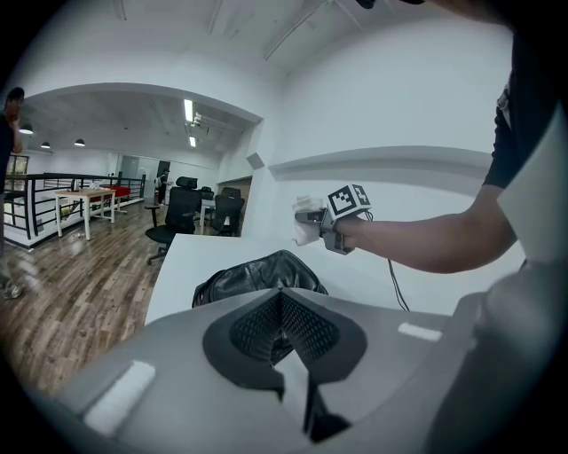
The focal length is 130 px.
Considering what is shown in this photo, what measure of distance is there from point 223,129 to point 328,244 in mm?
4117

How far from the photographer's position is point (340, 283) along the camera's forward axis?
1.923 feet

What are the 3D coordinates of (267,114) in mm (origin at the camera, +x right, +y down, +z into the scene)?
(-167, -1445, 1473)

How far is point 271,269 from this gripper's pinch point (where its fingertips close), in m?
0.31

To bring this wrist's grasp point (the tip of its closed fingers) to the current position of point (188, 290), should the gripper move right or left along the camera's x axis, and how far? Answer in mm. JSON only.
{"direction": "left", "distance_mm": 282}

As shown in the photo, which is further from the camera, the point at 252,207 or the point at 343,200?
the point at 252,207

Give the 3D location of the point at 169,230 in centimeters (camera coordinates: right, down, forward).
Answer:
(-140.6, 8.5, 142.9)

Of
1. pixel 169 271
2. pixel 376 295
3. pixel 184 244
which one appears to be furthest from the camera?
pixel 184 244

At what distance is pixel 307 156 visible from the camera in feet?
3.37

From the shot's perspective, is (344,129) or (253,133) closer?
(344,129)

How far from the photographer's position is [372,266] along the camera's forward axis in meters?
0.71

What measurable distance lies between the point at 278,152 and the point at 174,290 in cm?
154.8

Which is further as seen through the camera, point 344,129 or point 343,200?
point 344,129

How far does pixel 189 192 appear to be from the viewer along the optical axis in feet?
5.34

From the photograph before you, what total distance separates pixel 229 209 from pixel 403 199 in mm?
2255

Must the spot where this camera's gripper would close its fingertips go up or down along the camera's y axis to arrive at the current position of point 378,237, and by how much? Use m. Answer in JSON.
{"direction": "up", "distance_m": 0.028}

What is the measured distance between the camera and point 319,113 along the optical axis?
95.0cm

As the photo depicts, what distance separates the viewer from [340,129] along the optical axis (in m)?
0.78

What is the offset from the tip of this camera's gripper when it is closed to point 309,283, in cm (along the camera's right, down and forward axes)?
(6.3, 9.1, 19.8)

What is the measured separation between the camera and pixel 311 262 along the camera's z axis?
2.590 ft

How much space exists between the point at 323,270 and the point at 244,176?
2.34 meters

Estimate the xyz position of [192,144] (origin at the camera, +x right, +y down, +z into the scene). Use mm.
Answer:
(-3458, -3127, 4259)

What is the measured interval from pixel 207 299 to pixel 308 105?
165.0cm

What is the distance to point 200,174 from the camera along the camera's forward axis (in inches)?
192.45

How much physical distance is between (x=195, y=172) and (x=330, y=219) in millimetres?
6123

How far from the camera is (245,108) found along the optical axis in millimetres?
1334

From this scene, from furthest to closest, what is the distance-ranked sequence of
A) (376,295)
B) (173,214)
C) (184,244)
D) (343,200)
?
(173,214)
(184,244)
(376,295)
(343,200)
